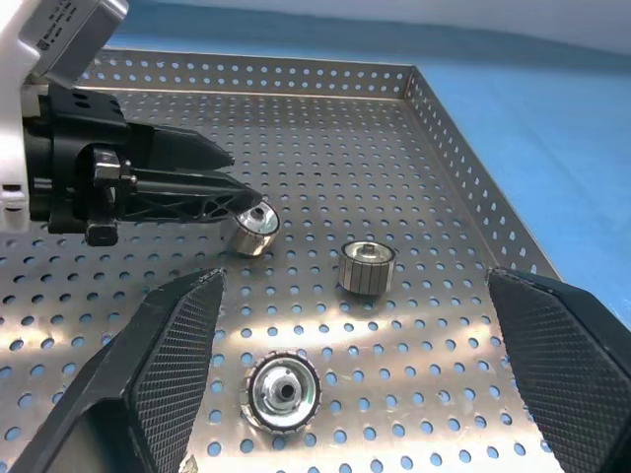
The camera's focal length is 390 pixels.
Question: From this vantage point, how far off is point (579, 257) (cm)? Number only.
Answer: 30.4

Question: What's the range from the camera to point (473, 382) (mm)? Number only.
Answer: 219

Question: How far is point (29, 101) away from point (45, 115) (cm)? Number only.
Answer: 0.7

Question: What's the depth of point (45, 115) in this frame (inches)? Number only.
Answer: 6.3

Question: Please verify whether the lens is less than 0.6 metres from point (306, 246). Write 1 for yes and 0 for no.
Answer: 1

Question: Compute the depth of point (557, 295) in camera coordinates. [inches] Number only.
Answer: 3.0

